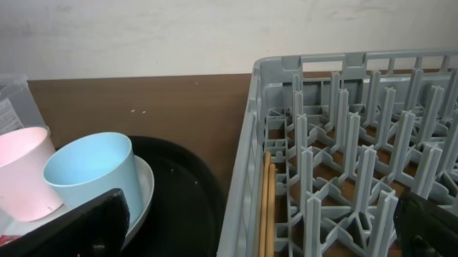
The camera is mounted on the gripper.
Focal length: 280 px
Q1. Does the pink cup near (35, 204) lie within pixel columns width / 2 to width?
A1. No

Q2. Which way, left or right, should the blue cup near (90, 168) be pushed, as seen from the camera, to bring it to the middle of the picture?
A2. Right

